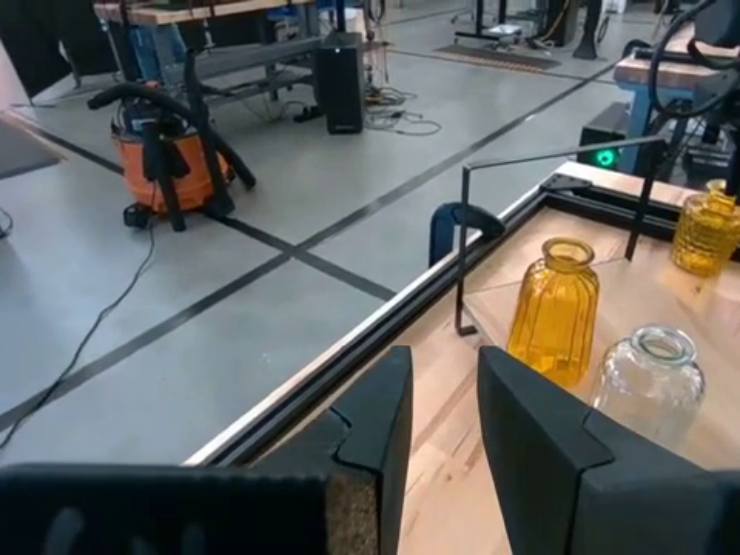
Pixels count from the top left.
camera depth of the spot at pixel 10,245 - 2.5m
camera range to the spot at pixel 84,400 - 1.6m
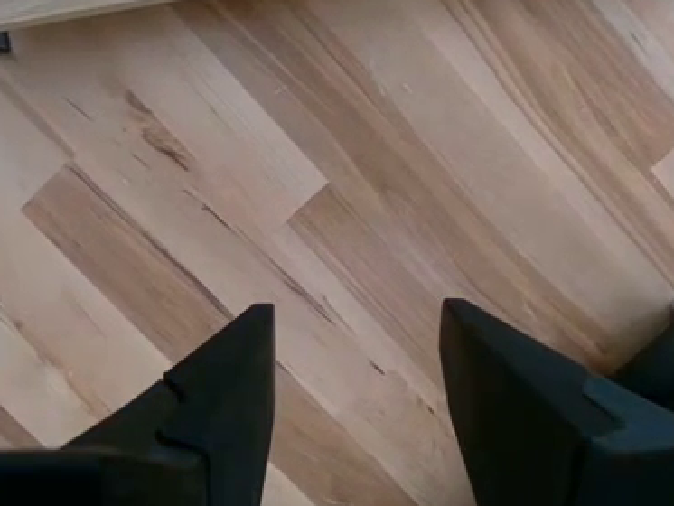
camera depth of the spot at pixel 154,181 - 0.3m
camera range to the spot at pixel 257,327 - 0.1m
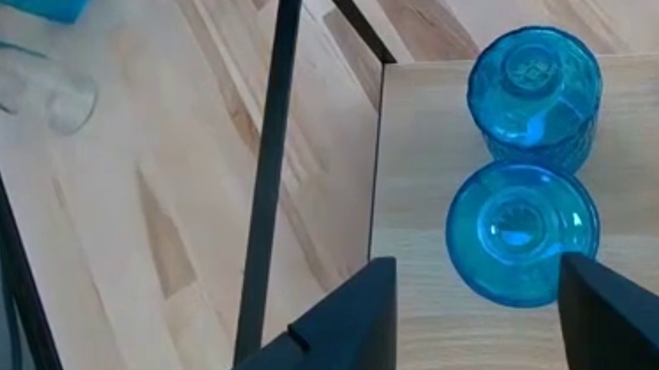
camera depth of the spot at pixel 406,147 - 0.4m
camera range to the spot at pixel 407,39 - 0.4m
